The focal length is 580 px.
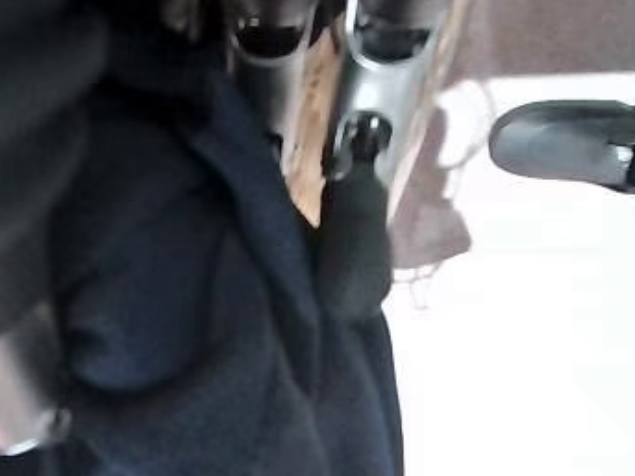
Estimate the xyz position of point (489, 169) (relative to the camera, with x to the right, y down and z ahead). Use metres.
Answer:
(0.167, -0.065, 0.659)

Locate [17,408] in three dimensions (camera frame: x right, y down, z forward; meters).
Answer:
(-0.046, 0.026, 0.081)

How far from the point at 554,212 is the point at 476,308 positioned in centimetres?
13.6

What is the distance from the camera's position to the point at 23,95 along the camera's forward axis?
0.195 feet

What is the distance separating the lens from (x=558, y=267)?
0.71 m

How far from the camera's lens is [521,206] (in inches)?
26.65

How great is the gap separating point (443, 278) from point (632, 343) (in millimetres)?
220

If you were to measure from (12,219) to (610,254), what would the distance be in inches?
28.12

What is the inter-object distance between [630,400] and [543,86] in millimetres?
418

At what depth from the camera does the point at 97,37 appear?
6.7cm

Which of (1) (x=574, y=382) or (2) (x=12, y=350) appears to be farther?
(1) (x=574, y=382)

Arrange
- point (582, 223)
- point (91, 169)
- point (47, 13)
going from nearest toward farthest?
point (47, 13)
point (91, 169)
point (582, 223)

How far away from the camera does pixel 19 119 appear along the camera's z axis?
0.06 m

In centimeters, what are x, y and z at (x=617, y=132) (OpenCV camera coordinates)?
(25.5, -8.7, 60.3)

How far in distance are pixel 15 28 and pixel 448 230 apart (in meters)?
0.66

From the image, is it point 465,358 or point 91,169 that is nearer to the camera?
point 91,169

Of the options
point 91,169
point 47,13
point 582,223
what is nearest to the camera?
point 47,13

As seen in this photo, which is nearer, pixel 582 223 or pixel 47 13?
pixel 47 13

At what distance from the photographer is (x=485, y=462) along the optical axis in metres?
0.88

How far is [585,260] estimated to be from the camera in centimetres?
70.1

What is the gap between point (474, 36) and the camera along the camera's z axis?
590 millimetres

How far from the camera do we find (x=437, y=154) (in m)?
0.65

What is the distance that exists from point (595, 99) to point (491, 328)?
275 mm
